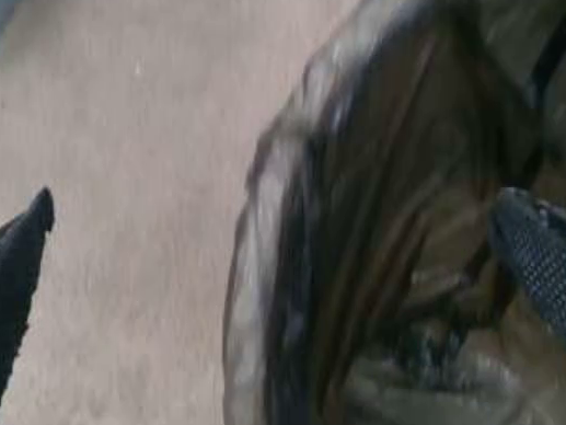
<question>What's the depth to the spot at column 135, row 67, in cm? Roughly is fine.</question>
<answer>50 cm</answer>
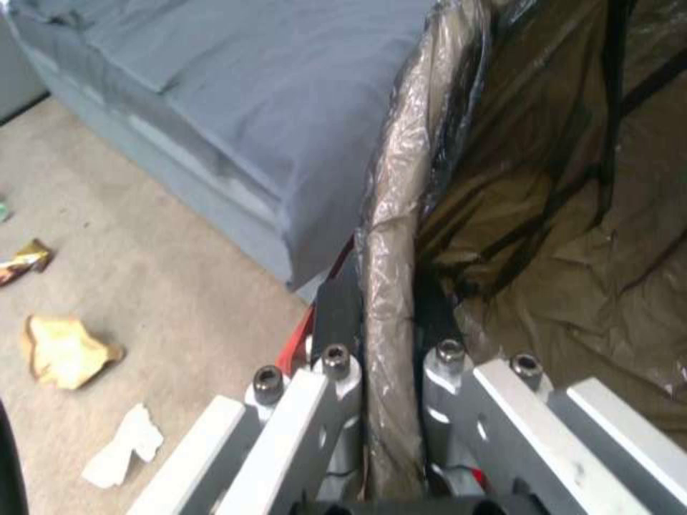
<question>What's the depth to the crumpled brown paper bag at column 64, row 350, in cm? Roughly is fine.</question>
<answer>63 cm</answer>
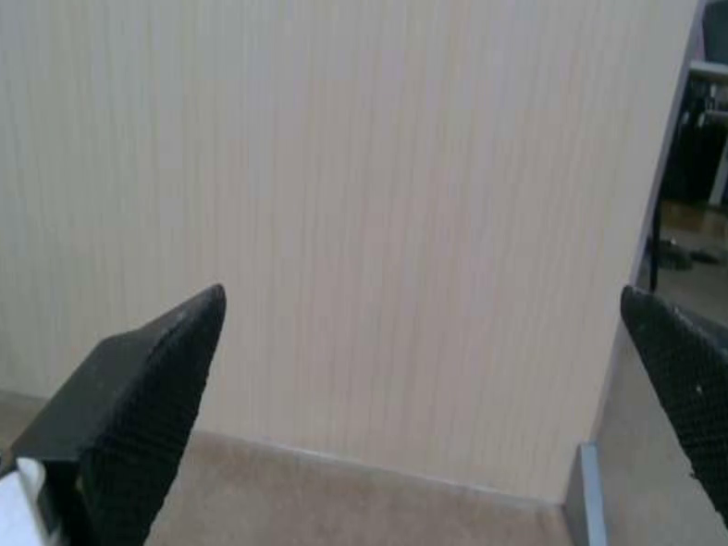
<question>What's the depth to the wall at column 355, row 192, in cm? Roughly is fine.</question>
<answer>68 cm</answer>
